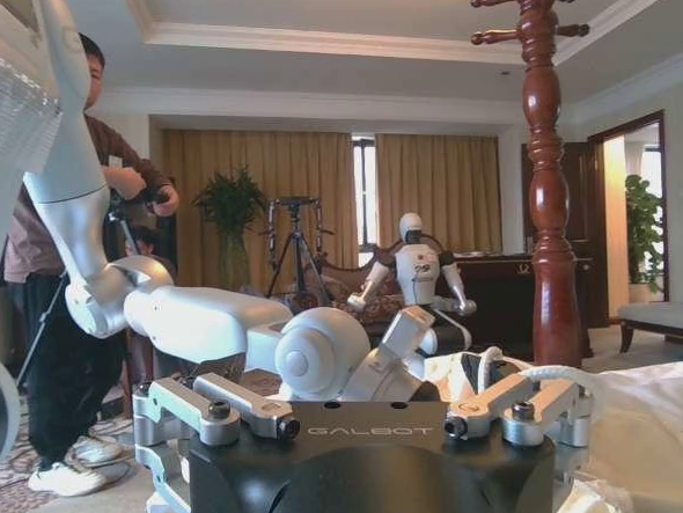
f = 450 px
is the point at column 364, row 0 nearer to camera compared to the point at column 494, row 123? yes
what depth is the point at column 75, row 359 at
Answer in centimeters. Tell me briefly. 166 cm, roughly.
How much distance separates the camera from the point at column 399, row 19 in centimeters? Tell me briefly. Depth: 347 cm.
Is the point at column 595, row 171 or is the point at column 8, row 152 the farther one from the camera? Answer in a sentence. The point at column 595, row 171 is deeper.
